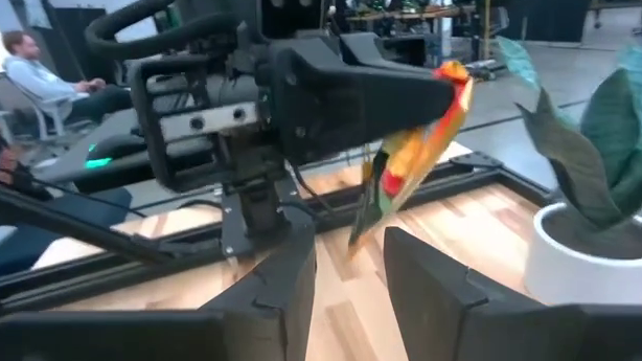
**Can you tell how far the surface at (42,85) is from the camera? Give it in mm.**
3169 mm

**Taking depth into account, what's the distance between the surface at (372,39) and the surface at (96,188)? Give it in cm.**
68.5 cm

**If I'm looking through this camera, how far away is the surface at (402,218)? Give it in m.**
0.483 m

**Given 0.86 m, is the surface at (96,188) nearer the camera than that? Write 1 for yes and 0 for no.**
1

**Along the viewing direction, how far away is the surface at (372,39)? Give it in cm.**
18.7 cm

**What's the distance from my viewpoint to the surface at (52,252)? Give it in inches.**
20.5 in

